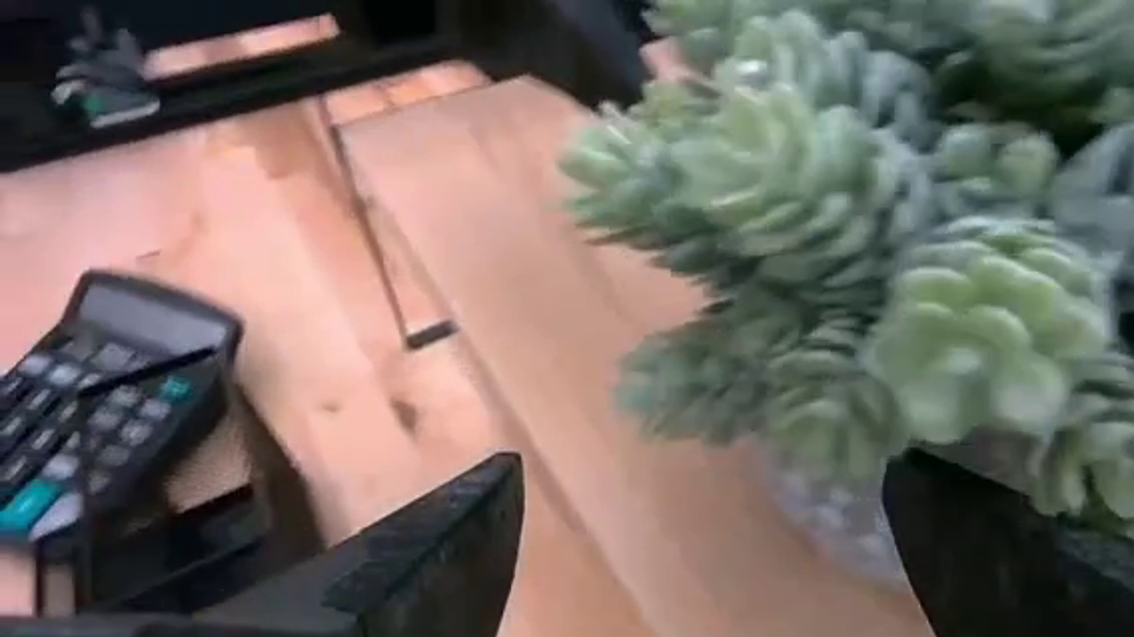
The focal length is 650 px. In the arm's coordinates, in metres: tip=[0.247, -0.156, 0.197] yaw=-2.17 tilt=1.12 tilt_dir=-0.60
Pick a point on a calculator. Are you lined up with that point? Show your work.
Calculator: pixel (80, 402)
Going straight down, the gripper lands at: (686, 614)
Offset right in the picture ≈ -0.310 m
Offset up in the picture ≈ 0.159 m
Picture right, in the arm's axes = (cos(yaw), sin(yaw)) = (cos(-2.17), sin(-2.17)) = (-0.564, -0.826)
Picture up, in the arm's axes = (-sin(yaw), cos(yaw)) = (0.826, -0.564)
Move = offset right * picture right + offset up * picture up = -0.310 * (-0.564, -0.826) + 0.159 * (0.826, -0.564) = (0.306, 0.166) m
Target = tip + move = (0.247, -0.156) + (0.306, 0.166) = (0.553, 0.010) m
Distance to move = sqrt(0.306^2 + 0.166^2) = 0.348 m
Lined up (within 0.02 m)? 0.348 >= 0.02, so no
